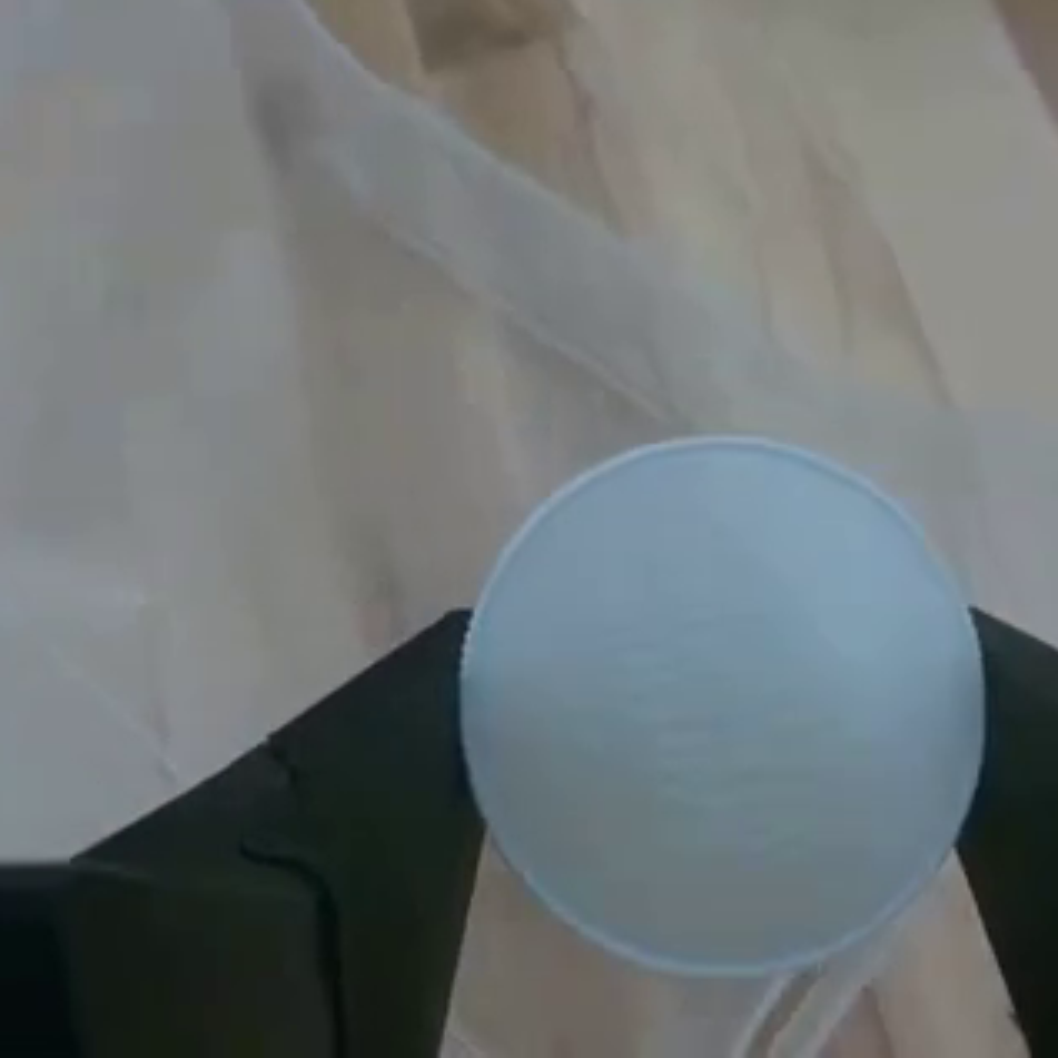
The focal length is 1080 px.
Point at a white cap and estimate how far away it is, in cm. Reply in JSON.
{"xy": [719, 652], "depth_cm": 8.9}
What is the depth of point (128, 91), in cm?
27.3
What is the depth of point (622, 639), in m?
0.090
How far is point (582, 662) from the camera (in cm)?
9.0
